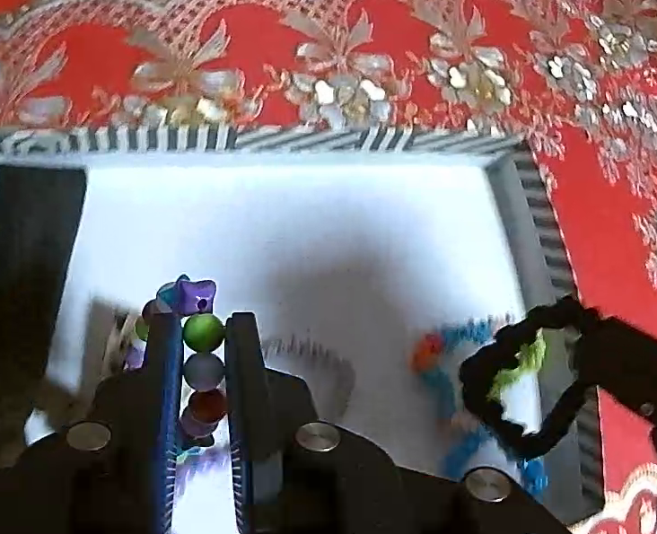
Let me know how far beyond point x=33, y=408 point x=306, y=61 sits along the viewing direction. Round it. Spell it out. Thirteen centimetres.
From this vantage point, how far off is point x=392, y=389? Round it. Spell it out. Twenty-eight centimetres.
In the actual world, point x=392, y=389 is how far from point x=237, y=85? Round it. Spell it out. Twenty centimetres.
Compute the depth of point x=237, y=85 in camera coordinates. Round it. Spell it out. Thirty-three centimetres.
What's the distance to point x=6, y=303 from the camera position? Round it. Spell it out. Twenty-two centimetres.
